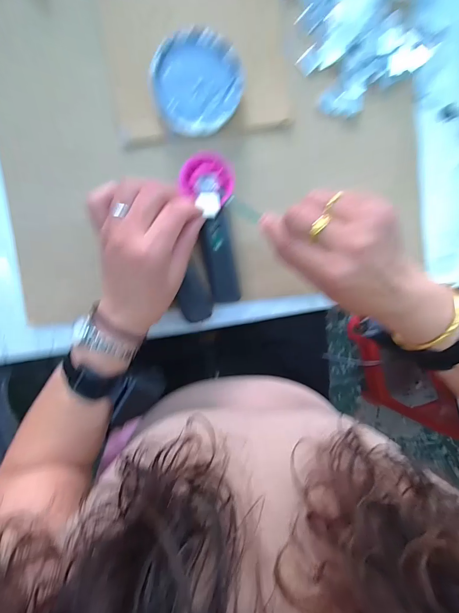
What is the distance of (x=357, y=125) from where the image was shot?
1.211 ft

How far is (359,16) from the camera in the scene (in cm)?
34.7

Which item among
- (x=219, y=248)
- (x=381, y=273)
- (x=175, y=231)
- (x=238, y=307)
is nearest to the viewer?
(x=381, y=273)

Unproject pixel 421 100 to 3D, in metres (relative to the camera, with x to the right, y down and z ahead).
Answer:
(0.246, -0.264, 0.384)

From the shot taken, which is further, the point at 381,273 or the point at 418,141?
the point at 418,141

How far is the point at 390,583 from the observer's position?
129 millimetres

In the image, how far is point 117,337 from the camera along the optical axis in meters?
0.284

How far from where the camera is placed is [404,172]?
379mm

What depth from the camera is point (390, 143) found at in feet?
1.229

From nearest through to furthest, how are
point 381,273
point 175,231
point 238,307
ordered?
1. point 381,273
2. point 175,231
3. point 238,307

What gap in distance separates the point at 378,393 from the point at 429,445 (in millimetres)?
404

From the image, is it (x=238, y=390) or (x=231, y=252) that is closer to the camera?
(x=231, y=252)

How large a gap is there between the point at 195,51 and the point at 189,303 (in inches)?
11.11

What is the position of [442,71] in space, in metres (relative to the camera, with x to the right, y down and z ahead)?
(0.270, -0.298, 0.379)

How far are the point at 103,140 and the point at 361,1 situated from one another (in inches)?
13.18

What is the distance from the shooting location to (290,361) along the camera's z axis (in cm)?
57.3

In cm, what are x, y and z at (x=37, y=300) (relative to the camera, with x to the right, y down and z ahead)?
(-22.7, -0.7, 35.3)

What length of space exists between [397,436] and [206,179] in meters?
1.292

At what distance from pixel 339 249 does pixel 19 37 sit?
15.72 inches

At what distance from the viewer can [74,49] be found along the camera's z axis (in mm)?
331

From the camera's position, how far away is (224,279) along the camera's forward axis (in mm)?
349

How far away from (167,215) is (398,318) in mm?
217
